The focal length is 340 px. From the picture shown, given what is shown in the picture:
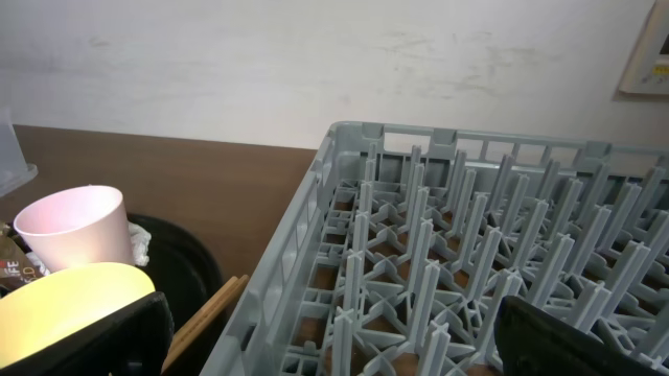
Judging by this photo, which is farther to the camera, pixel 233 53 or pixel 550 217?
pixel 233 53

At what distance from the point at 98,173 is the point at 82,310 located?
0.338m

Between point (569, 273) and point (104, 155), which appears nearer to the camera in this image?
point (569, 273)

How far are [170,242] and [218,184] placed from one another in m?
0.154

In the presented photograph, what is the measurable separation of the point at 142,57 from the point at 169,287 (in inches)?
18.88

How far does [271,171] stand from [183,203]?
5.86 inches

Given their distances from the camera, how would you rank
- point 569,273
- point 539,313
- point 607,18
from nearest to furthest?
point 539,313
point 569,273
point 607,18

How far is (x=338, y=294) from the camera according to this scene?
308 mm

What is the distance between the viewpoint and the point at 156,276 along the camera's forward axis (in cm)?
34.1

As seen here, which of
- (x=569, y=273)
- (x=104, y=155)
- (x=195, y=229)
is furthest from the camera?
(x=104, y=155)

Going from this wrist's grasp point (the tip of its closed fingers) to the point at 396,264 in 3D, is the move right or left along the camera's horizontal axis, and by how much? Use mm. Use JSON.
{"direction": "right", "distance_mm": 68}

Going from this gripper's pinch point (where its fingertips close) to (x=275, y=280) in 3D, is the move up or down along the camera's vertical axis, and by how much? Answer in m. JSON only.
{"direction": "down", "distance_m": 0.029}

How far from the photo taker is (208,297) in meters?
0.311

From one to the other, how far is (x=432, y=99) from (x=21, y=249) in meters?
0.584

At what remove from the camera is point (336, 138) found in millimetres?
444

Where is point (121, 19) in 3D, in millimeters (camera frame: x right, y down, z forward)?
(-367, -294, 588)

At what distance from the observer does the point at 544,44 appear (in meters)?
0.514

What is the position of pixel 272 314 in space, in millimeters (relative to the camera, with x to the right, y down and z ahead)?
(-40, 87, 229)

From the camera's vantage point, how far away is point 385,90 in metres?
0.579

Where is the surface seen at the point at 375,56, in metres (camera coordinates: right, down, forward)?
(0.073, -0.213, 0.556)

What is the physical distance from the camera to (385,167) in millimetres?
492

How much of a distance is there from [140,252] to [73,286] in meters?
0.088

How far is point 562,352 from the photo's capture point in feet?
0.222

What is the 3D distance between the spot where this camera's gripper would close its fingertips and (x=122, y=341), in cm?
5.0

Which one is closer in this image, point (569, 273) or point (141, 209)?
point (569, 273)

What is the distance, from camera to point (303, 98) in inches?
23.90

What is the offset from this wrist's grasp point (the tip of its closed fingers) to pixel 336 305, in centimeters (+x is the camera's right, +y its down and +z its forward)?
(0.4, 7.0, 20.4)
